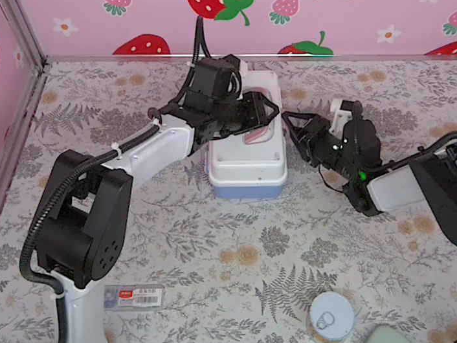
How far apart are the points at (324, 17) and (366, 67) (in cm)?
17.6
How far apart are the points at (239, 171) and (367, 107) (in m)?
0.412
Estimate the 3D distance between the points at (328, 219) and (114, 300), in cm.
43.3
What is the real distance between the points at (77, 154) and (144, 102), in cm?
60.0
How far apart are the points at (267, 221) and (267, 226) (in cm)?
0.9
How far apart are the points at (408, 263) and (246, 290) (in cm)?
31.2
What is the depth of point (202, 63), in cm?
76.0
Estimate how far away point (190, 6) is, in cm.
116.1
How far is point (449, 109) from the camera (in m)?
1.138
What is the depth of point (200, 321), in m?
0.834
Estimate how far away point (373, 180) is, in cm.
79.0
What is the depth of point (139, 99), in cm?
116.0
